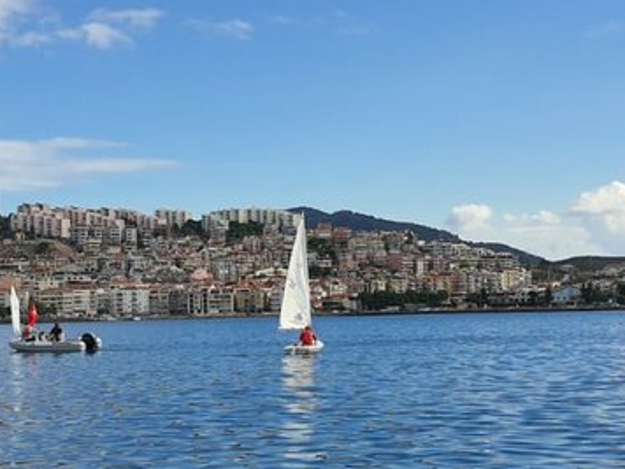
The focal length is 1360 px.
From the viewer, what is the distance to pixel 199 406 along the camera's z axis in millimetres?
34874

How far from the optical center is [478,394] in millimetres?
37775

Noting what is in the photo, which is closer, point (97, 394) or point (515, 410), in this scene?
point (515, 410)

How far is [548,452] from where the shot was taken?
22441mm

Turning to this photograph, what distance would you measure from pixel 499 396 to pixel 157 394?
10.4m

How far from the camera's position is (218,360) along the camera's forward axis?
6650 centimetres

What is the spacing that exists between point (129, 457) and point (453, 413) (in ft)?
33.5

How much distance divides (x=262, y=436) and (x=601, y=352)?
45375 millimetres

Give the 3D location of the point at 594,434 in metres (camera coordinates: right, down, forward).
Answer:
(5.20, 3.70, 25.27)

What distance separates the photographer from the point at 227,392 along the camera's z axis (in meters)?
40.6

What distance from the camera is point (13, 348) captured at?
2935 inches

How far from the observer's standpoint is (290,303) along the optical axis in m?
60.7

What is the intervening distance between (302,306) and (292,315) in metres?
0.90

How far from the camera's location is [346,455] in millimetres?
22489

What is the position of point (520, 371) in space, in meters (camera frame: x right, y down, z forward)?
(7.70, 5.08, 50.63)

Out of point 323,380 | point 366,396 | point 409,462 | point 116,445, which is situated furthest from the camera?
point 323,380

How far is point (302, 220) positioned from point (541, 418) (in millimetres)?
29095

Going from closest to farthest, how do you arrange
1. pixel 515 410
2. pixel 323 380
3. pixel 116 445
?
pixel 116 445
pixel 515 410
pixel 323 380

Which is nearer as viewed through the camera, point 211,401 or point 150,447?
point 150,447

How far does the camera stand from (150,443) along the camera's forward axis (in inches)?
995

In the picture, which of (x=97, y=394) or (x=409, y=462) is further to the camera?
(x=97, y=394)

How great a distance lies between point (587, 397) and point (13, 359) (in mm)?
43104

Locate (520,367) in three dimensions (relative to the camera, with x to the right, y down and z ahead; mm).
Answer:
(8140, 5236, 53547)
